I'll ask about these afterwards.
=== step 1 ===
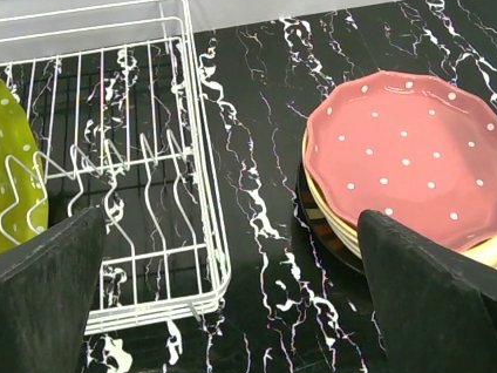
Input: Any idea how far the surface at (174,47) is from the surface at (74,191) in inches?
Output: 9.6 inches.
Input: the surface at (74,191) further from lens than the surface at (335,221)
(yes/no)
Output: Yes.
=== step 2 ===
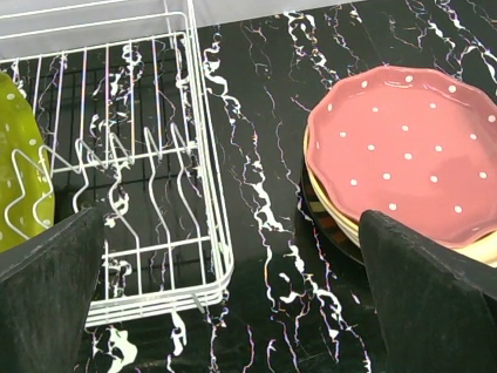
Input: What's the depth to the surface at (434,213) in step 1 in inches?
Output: 15.7 inches.
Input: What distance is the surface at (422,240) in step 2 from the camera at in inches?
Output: 4.6 inches.
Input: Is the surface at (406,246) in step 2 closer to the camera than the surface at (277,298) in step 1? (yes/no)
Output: Yes.
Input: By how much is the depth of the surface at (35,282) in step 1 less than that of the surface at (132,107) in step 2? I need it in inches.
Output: 18.3 inches.
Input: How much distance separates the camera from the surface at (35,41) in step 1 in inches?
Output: 22.8 inches.
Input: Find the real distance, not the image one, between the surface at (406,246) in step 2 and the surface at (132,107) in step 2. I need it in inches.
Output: 19.5 inches.
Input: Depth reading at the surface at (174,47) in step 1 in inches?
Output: 24.2 inches.
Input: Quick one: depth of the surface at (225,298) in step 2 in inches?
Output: 17.3 inches.
